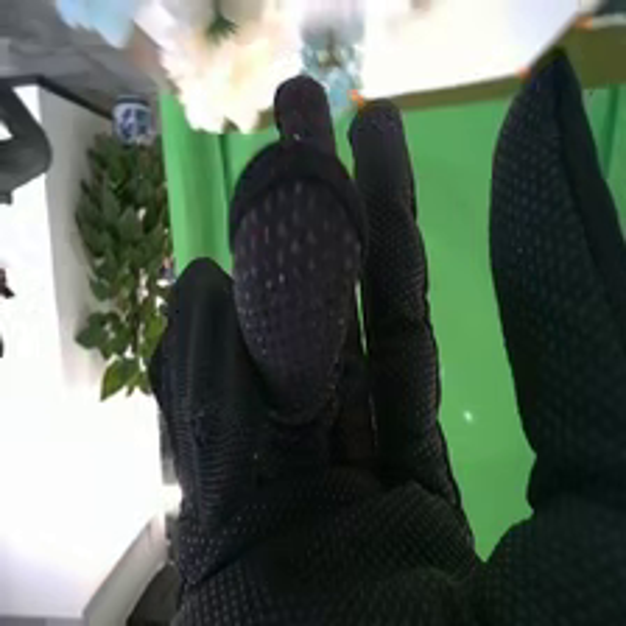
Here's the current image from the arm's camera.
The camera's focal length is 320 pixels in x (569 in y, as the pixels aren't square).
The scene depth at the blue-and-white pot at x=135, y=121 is 8.1 feet.
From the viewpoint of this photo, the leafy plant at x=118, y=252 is 8.4 feet away.
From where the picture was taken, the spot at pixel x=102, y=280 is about 8.3 feet away.
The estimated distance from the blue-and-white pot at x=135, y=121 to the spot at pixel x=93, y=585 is 7.2 feet.
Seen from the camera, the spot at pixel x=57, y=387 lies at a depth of 7.8 feet.
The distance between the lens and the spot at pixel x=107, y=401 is 8.9 feet.
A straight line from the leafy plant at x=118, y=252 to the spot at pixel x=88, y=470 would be 3.4 feet long.
